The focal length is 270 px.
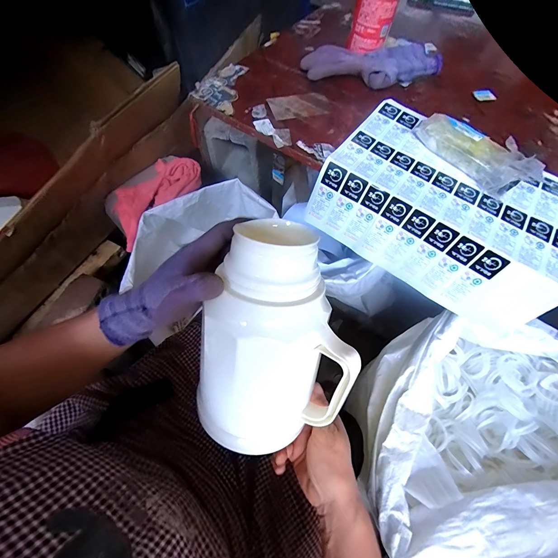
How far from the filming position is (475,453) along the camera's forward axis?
414 mm

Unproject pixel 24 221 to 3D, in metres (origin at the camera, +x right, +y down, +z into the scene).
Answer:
(-0.410, -0.092, 0.438)

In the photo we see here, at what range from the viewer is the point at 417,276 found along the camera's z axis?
36.7 centimetres

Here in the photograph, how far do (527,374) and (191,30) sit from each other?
3.083 feet

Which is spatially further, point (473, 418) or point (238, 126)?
point (473, 418)

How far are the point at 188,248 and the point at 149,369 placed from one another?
0.273 metres

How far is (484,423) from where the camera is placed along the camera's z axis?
0.440 metres

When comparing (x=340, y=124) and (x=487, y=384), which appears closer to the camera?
(x=340, y=124)

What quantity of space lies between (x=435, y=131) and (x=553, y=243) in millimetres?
191

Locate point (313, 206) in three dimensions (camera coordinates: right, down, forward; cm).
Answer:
(4.9, -10.4, 38.9)

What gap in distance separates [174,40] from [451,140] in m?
0.613

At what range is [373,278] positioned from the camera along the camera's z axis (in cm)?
63.9

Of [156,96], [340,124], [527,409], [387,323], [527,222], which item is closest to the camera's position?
[527,222]

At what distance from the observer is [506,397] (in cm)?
43.4

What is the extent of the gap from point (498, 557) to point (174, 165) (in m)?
0.851

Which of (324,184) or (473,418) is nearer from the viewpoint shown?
(324,184)

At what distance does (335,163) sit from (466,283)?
0.220 meters

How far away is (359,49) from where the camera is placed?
0.412m

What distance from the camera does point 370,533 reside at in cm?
25.7

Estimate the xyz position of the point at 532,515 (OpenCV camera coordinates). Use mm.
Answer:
(314, 293, 337)

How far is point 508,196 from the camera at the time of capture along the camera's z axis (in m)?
0.335

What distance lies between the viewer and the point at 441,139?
0.346m

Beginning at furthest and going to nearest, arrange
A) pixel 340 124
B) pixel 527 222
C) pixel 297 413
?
pixel 340 124, pixel 527 222, pixel 297 413
